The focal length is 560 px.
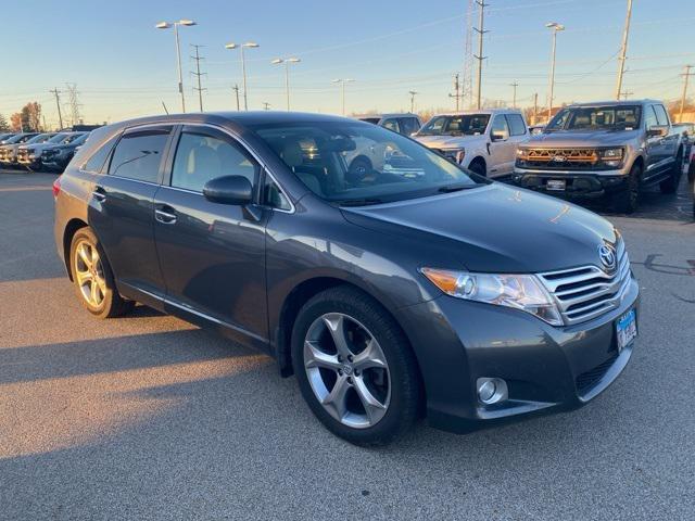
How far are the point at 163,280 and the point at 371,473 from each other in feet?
7.00

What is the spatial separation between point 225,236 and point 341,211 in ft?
2.71

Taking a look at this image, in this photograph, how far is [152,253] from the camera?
4.00 meters

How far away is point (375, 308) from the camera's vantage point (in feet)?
8.77

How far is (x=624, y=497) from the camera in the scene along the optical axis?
97.1 inches

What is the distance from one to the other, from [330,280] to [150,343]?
2088 mm

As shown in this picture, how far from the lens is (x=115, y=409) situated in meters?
3.36

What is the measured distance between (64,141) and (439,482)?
2571cm

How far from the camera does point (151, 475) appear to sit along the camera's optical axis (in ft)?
8.92

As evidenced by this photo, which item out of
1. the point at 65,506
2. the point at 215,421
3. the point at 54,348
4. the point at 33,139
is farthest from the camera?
the point at 33,139

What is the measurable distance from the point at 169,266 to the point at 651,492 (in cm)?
308

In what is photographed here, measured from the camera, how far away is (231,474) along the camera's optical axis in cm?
271

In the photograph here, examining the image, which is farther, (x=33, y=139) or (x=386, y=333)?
(x=33, y=139)

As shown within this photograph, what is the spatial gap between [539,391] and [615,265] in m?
0.91

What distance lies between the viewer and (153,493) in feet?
8.50

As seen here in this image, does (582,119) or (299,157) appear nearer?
(299,157)

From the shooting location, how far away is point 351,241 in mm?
2766

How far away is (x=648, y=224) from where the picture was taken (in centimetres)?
880

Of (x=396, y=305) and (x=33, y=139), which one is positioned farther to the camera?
(x=33, y=139)

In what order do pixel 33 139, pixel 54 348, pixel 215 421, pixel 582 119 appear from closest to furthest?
pixel 215 421, pixel 54 348, pixel 582 119, pixel 33 139

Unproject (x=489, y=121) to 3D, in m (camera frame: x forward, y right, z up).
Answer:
(12.39, 3.13, 3.08)

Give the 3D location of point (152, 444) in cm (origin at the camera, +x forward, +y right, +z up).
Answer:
(298, -103, -98)

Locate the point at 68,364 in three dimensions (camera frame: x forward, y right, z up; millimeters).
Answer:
(4008, -1988, -740)
